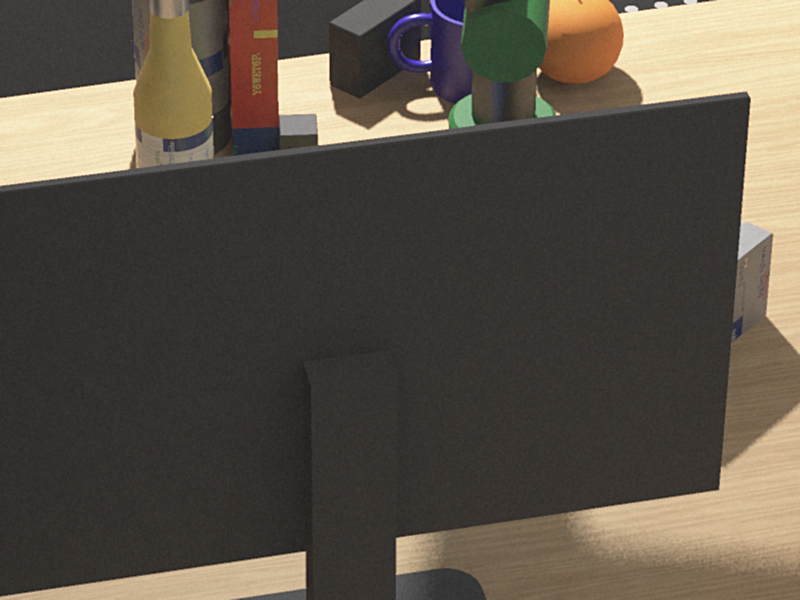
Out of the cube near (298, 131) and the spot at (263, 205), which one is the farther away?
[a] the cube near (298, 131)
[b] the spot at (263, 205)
a
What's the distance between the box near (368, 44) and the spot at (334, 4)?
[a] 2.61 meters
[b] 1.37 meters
b
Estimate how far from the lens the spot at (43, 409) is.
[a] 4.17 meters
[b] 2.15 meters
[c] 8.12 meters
b
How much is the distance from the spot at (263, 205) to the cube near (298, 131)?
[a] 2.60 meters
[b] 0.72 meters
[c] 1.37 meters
b
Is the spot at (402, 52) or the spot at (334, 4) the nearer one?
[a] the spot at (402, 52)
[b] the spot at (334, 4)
a
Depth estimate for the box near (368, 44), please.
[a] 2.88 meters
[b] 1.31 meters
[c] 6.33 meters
a
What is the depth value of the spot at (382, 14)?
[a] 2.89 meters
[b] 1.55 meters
a
